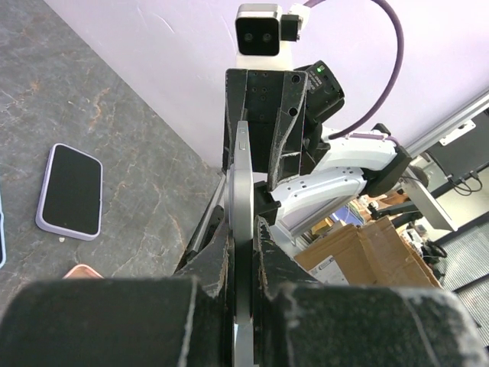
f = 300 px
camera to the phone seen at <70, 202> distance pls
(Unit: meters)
~0.391 m.
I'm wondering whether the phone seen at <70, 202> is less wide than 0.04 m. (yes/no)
No.
